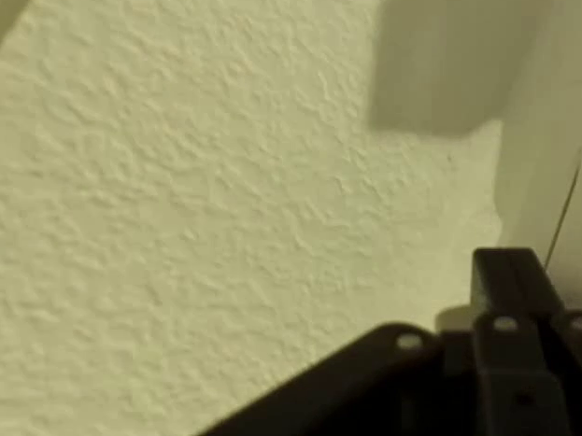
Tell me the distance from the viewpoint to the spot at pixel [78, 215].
15.6 cm
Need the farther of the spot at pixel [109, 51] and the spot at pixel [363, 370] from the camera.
The spot at pixel [109, 51]
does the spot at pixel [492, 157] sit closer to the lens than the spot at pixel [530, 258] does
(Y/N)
N
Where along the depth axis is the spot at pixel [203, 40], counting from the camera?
16.9 cm
